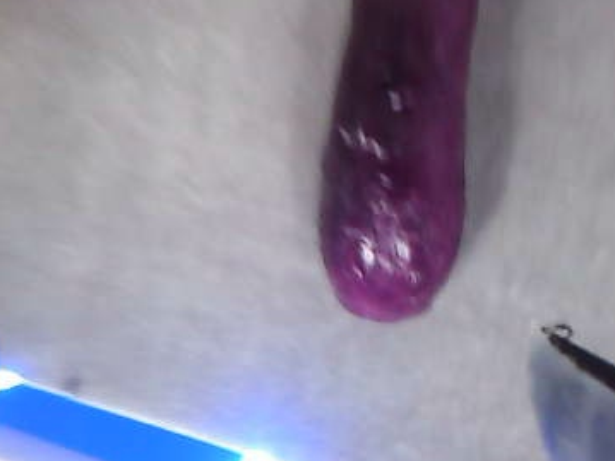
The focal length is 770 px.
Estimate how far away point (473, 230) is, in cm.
23.5
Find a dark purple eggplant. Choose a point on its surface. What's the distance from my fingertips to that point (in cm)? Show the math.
Where the fingertips would meet: at (276, 383), depth ≈ 12.3 cm
Dark purple eggplant: at (391, 165), depth ≈ 19.8 cm
Ahead = object depth - fingertip depth = 19.8 - 12.3 = 7.5 cm
Right of the fingertips ≈ 3.0 cm
Down from the fingertips ≈ -3.8 cm
Straight-line distance = √(ahead² + right² + down²) = √(7.5² + 3.0² + (-3.8)²) = 8.9 cm
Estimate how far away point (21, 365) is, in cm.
28.2
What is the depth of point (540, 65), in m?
0.224
